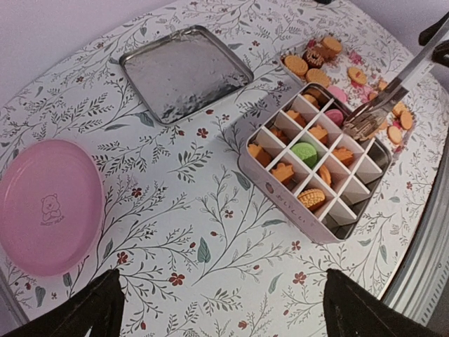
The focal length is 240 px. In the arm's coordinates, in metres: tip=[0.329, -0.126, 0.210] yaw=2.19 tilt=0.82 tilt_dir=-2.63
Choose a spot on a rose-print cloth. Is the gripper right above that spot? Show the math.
Rose-print cloth: pixel (211, 261)
Where the gripper would land: (205, 265)
Offset right in the image: about 0.008 m
Offset up in the image: about 0.004 m
Image right, in the arm's axes = (cos(yaw), sin(yaw)) = (cos(2.19), sin(2.19)) = (-0.580, 0.814)
Image up, in the arm's axes = (-sin(yaw), cos(yaw)) = (-0.814, -0.580)
Move = offset right * image right + offset up * image up = 0.008 * (-0.580, 0.814) + 0.004 * (-0.814, -0.580) = (-0.008, 0.004) m
Goal = tip + move = (0.329, -0.126) + (-0.008, 0.004) = (0.321, -0.122) m
Distance to move = sqrt((-0.008)^2 + 0.004^2) = 0.009 m
Lined up (within 0.02 m)? 0.009 < 0.02, so yes
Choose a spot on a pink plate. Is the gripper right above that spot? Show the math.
Pink plate: pixel (52, 196)
Where the gripper would land: (205, 265)
Offset right in the image: about -0.227 m
Offset up in the image: about 0.077 m
Image right, in the arm's axes = (cos(yaw), sin(yaw)) = (cos(2.19), sin(2.19)) = (-0.580, 0.814)
Image up, in the arm's axes = (-sin(yaw), cos(yaw)) = (-0.814, -0.580)
Move = offset right * image right + offset up * image up = -0.227 * (-0.580, 0.814) + 0.077 * (-0.814, -0.580) = (0.069, -0.229) m
Goal = tip + move = (0.329, -0.126) + (0.069, -0.229) = (0.398, -0.355) m
Distance to move = sqrt(0.069^2 + (-0.229)^2) = 0.239 m
Lined up (within 0.02 m)? 0.239 >= 0.02, so no
